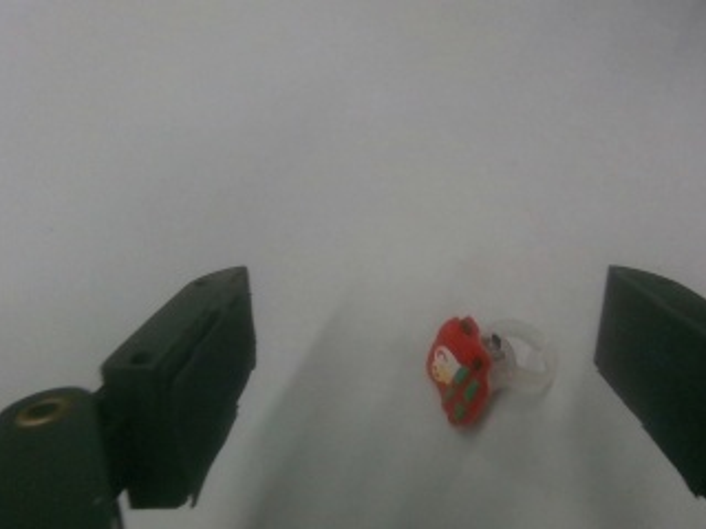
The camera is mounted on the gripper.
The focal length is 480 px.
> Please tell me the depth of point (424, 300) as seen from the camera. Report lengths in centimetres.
14.1 centimetres
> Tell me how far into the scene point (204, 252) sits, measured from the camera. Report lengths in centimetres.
14.8 centimetres
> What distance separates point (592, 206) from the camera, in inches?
6.2 inches
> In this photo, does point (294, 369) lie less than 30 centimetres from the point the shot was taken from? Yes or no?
yes
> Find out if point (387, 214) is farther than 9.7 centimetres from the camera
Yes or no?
yes
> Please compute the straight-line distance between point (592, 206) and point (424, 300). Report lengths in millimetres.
69 millimetres
